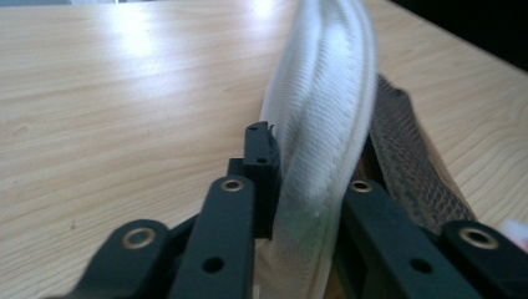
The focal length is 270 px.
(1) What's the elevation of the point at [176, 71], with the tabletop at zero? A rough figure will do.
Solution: About 0.00m.
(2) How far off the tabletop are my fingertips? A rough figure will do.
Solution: About 0.08m.
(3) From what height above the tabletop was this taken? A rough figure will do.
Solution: About 0.16m.
